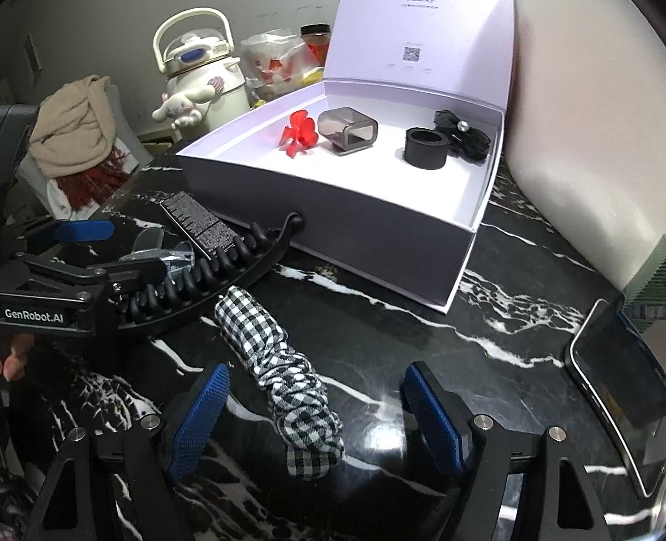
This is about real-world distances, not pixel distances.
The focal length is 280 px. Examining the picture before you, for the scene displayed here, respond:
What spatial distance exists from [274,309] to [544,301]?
173 mm

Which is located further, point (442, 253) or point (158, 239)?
point (158, 239)

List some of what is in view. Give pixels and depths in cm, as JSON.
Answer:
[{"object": "dark bow", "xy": [462, 129], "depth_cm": 23.0}, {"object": "checked scrunchie", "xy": [286, 368], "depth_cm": 10.1}]

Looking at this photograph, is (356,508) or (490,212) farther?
(490,212)

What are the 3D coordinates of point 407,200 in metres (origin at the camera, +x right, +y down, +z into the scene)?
(0.059, -0.055, 0.210)

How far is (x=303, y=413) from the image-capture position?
0.294 ft

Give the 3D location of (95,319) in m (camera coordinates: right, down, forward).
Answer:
(-0.100, 0.019, 0.086)

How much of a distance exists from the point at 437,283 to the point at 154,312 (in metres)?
0.15

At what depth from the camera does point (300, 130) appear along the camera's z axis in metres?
0.25

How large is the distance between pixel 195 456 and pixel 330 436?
0.158 ft

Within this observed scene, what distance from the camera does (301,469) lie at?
0.269 feet

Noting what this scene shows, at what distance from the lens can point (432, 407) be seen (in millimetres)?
85

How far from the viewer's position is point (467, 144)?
237 millimetres

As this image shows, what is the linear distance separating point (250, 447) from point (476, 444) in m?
0.10

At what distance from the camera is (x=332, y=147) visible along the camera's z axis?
0.908 ft

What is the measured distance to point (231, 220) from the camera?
0.21 metres

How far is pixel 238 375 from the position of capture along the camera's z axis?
0.436ft

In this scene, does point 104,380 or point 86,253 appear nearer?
point 104,380
